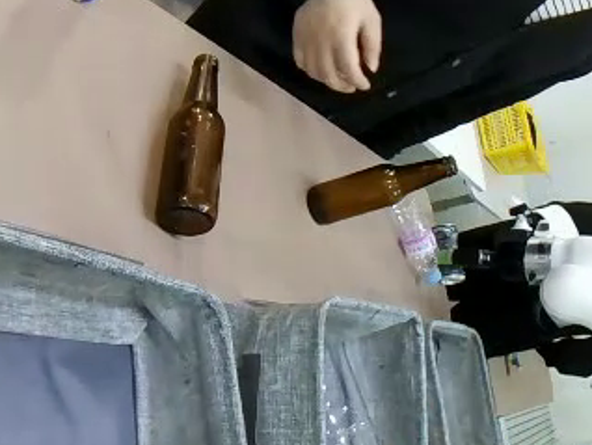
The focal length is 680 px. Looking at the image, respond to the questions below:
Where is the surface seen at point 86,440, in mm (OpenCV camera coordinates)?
(-152, 148, 447)

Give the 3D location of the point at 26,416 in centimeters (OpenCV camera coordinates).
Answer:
(-17.9, 12.0, 40.7)

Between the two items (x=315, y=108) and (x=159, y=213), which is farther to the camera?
(x=315, y=108)

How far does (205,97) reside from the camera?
2.105 feet

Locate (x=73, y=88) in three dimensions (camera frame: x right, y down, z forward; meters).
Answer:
(-0.186, -0.114, 0.538)

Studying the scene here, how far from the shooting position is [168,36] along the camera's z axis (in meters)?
0.679

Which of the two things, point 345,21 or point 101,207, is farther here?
point 345,21

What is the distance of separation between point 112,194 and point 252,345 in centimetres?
17.4

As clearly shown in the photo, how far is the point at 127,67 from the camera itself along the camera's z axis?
0.608 metres

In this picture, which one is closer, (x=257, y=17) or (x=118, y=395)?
(x=118, y=395)

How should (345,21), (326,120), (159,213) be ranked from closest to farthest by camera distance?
(159,213) → (345,21) → (326,120)

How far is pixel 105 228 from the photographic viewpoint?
53.3 cm

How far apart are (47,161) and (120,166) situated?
82mm

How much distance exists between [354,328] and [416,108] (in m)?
0.482

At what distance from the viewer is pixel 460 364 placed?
111.9cm

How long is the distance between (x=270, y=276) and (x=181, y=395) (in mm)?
239

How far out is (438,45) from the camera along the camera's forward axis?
90.5 cm

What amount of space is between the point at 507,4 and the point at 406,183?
290mm

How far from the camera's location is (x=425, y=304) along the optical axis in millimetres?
1147

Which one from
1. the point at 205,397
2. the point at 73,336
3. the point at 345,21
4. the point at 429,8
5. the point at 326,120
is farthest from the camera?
the point at 326,120

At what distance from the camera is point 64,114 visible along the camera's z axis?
523mm

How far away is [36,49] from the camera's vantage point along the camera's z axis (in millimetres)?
510

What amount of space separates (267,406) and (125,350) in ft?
0.422
